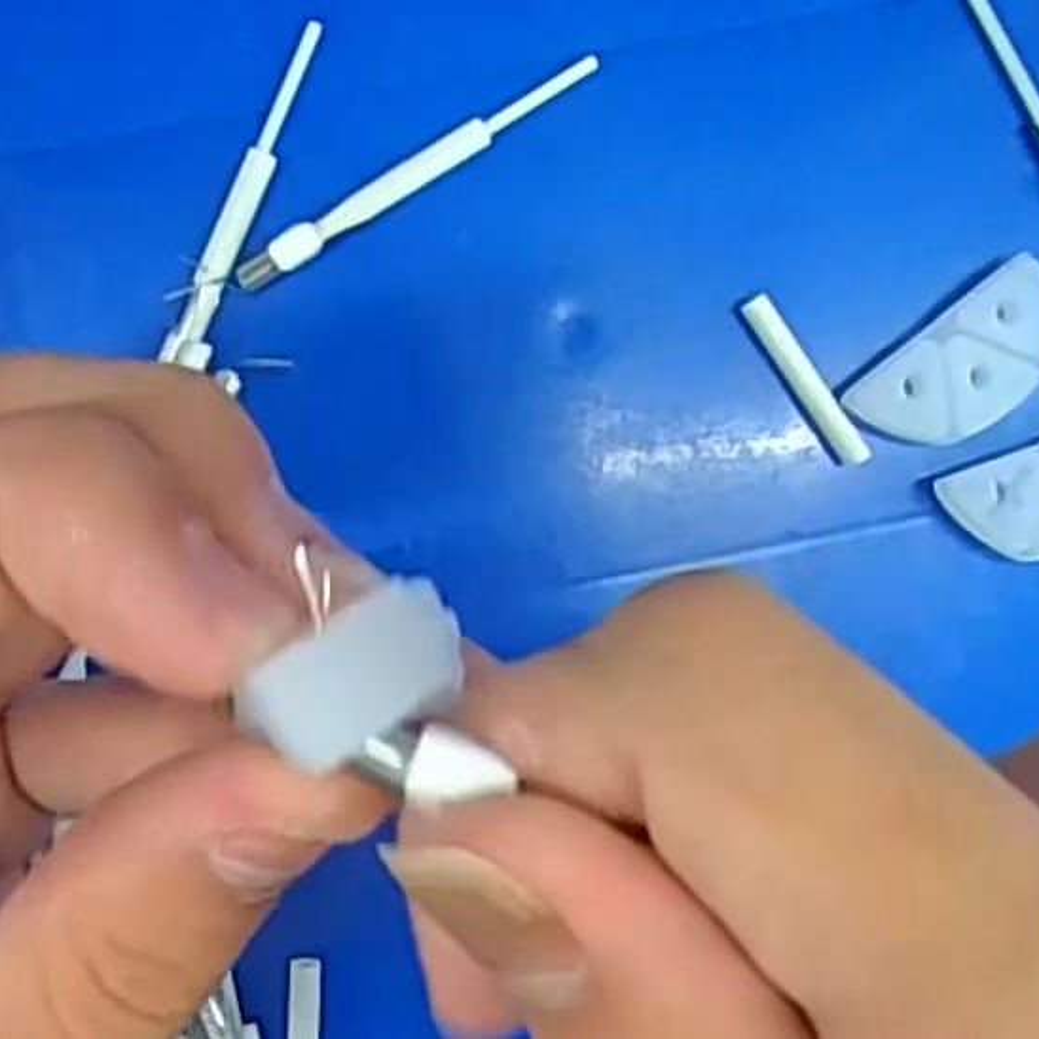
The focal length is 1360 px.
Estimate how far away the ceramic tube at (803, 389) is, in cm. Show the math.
Opposite edges: (747, 298), (858, 464)
Actual size ≈ 3.4 cm
Apparent size = √((858 - 747)² + (464 - 298)²) = 200 px
Depth = focal length · actual size / apparent size = 1360 · 3.4 / 200 = 23.1 cm
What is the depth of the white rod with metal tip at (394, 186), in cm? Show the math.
Opposite edges: (237, 285), (596, 55)
Actual size ≈ 7.0 cm
Apparent size = √((596 - 237)² + (285 - 55)²) = 426 px
Depth = focal length · actual size / apparent size = 1360 · 7.0 / 426 = 22.3 cm
